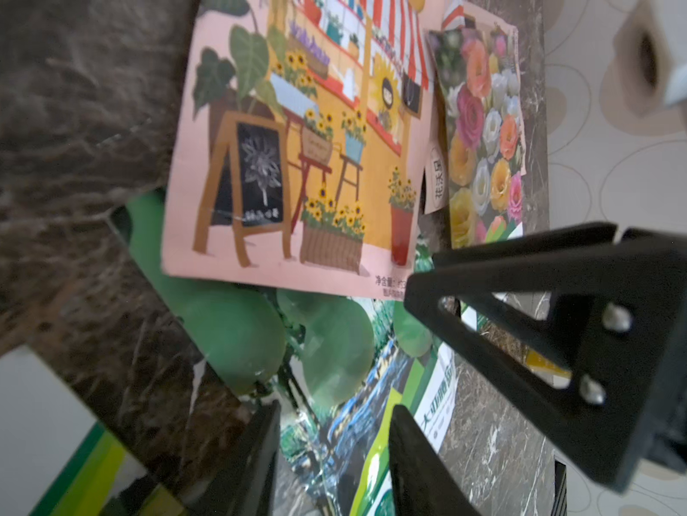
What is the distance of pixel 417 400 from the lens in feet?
0.524

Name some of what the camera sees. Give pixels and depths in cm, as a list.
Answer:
- green gourd-print packet (323, 349): 11.0 cm

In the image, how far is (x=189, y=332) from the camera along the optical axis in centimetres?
7.9

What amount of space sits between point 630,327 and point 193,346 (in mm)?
120

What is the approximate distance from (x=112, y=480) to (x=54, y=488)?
0.035ft

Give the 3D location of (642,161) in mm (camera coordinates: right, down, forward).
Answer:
(338, -103, 343)

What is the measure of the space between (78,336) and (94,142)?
0.137 ft

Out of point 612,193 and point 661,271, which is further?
point 612,193

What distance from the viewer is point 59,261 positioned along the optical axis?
0.060 metres

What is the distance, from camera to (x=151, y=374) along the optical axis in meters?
0.073

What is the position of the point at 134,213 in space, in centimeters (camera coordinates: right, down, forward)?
(-5.2, -1.0, 6.9)

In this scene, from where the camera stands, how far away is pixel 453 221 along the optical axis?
0.176m

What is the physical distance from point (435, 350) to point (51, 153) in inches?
7.02

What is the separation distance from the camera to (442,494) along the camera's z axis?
6.2 centimetres

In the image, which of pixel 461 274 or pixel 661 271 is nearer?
pixel 661 271

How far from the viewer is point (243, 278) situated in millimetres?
82

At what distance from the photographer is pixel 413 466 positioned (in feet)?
0.227

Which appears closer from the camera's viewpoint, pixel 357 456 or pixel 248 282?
pixel 248 282
